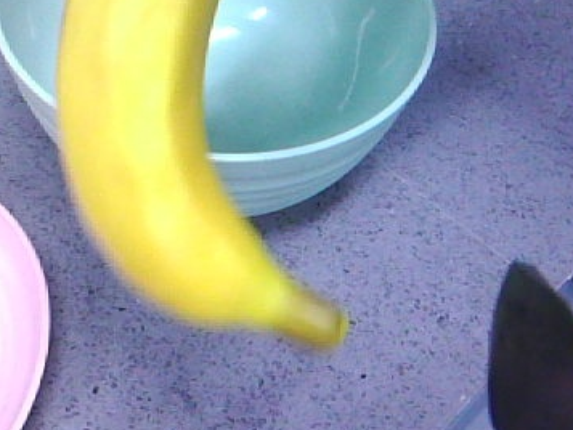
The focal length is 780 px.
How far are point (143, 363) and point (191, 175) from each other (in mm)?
150

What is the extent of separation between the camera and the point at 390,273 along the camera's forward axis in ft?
1.26

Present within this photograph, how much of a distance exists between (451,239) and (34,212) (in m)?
0.21

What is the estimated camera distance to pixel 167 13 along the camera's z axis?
0.652 ft

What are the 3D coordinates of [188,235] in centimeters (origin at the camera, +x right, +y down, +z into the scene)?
(-2.6, 0.5, 21.1)

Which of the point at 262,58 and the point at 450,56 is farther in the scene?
the point at 450,56

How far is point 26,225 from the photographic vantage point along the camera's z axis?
37.3 cm

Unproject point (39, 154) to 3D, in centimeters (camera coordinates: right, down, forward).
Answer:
(-12.7, -3.1, 39.9)

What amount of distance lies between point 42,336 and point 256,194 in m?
0.10

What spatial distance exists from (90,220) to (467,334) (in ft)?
0.69

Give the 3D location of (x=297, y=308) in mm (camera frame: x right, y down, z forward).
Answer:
(3, 26, 218)

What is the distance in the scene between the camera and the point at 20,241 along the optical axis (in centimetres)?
33.9

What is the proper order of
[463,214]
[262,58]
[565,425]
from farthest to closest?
[262,58]
[463,214]
[565,425]

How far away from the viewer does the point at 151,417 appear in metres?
0.33

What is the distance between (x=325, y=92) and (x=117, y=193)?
228 millimetres

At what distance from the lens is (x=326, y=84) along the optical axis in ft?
1.38

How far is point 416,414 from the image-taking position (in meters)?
0.34

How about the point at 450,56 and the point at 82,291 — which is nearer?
the point at 82,291

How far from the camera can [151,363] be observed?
0.34 meters

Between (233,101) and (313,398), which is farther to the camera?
(233,101)

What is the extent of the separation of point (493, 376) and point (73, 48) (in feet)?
0.46

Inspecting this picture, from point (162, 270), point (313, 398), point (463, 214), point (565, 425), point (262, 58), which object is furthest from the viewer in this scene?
point (262, 58)

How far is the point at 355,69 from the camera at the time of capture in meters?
0.40
